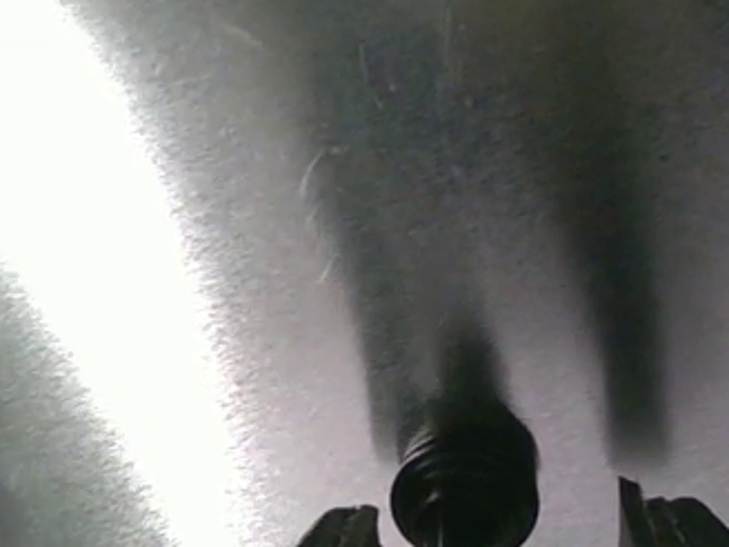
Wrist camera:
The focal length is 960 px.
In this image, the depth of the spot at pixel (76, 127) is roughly 9.8 cm.
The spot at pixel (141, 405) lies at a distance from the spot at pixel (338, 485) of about 2.4 cm.
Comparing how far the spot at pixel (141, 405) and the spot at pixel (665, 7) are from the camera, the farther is the spot at pixel (141, 405).
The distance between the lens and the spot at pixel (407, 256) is 9.8 cm.
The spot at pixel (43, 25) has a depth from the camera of 9.4 cm.
